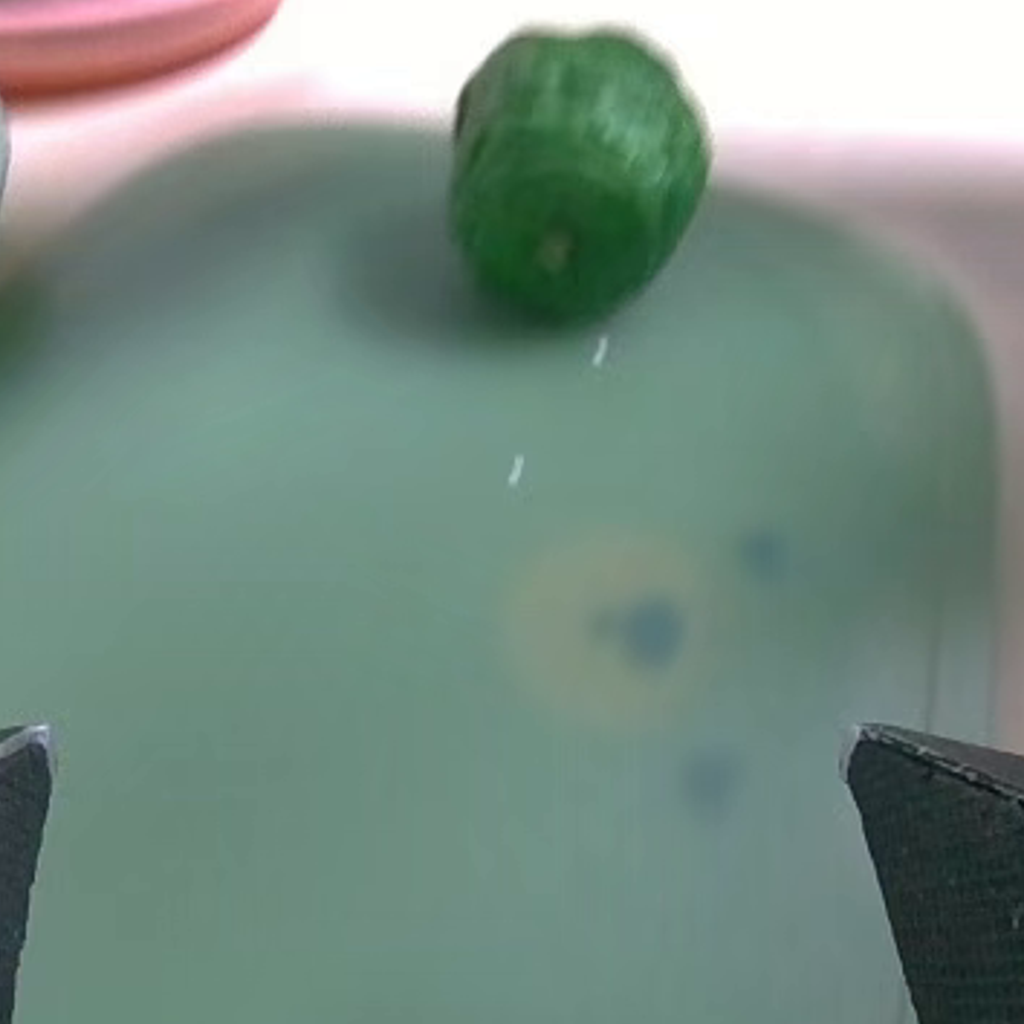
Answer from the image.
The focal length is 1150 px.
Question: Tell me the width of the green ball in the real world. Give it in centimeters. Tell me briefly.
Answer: Around 5.1 centimeters, I'd say.

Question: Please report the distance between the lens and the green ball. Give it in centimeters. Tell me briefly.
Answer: Roughly 21.8 centimeters.

